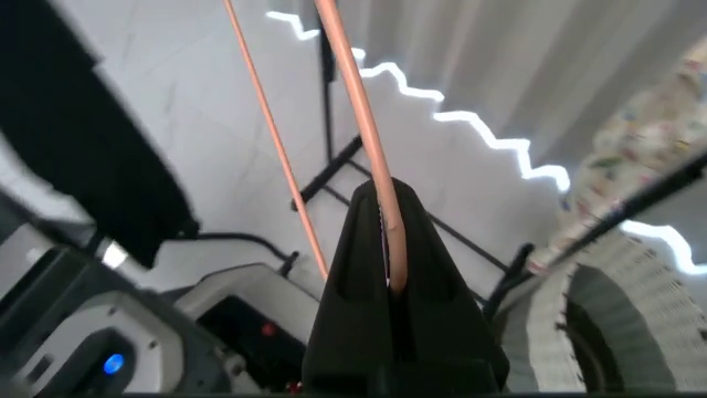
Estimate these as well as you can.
If I'm looking through this camera, how far away is the surface at [74, 273]? about 0.40 meters
Compare the depth of the surface at [525, 241] and the surface at [389, 121]; which is closer to the camera? the surface at [525, 241]
At what distance from the camera does the surface at [177, 275] appear? about 1.15 meters
Check: the surface at [248, 238] nearer than 2.7 meters to camera? Reply YES or NO. YES
